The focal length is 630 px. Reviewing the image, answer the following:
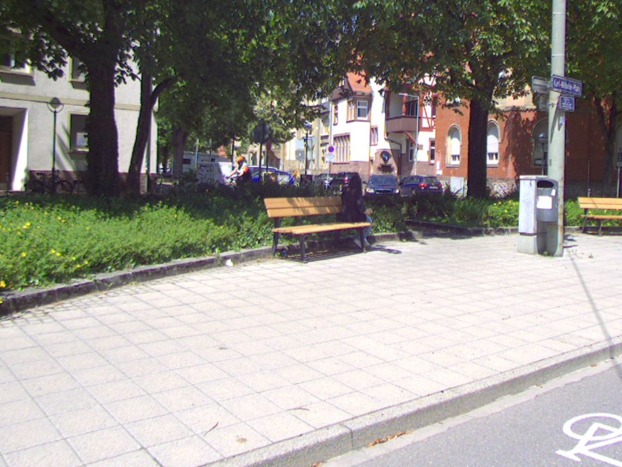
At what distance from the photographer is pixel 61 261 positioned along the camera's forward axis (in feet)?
20.5

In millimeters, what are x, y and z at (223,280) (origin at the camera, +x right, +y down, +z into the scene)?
(-983, 502, 7174)

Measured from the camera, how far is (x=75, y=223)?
25.3ft

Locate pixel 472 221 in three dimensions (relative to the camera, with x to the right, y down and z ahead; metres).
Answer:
(3.66, -0.27, 14.28)

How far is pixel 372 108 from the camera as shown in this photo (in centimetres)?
5981

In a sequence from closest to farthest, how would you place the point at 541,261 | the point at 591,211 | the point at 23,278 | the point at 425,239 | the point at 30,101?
the point at 23,278 < the point at 541,261 < the point at 425,239 < the point at 591,211 < the point at 30,101

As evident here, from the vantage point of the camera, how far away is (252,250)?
8758 millimetres

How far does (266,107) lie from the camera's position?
5054cm

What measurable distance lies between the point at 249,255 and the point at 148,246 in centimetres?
165

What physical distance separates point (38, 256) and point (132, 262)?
3.47 feet

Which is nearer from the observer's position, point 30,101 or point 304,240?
point 304,240

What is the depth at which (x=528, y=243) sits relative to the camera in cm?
1105

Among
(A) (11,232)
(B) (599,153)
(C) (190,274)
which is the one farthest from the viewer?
(B) (599,153)

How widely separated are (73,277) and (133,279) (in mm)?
664

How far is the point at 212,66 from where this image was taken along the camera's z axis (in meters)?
15.3

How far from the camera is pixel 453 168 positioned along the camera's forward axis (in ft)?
139

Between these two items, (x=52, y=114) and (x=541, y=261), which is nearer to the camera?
(x=541, y=261)

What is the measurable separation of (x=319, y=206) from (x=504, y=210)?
17.9 ft

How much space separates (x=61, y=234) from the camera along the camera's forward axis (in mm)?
6934

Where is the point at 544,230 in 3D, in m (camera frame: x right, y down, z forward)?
(4.11, -0.06, 11.08)

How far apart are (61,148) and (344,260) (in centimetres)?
2176

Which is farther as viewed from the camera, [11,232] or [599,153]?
[599,153]

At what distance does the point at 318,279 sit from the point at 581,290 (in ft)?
10.6
